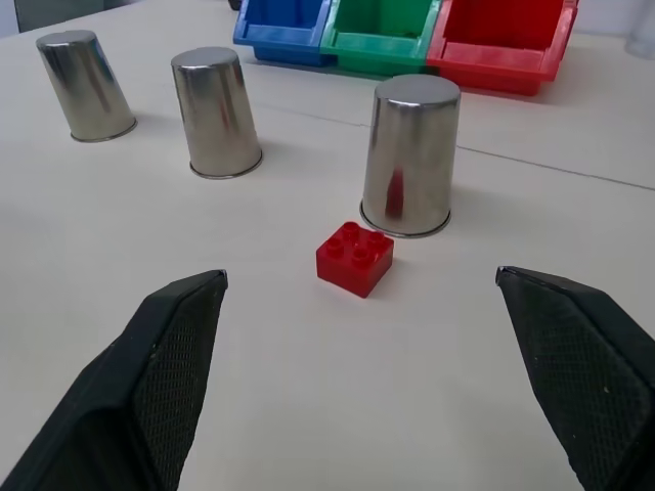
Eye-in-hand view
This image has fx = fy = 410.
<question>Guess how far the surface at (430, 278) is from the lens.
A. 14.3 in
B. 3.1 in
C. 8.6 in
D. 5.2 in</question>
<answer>C</answer>
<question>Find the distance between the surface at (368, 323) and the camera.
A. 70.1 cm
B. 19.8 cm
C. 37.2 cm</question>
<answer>B</answer>
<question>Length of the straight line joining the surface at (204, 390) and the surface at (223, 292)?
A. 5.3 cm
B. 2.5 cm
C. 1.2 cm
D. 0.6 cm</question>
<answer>B</answer>
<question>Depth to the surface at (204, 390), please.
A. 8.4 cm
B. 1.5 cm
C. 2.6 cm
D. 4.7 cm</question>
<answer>A</answer>
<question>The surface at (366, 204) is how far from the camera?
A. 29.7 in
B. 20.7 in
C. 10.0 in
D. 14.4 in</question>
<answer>C</answer>
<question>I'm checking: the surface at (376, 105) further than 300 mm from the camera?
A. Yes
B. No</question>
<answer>B</answer>
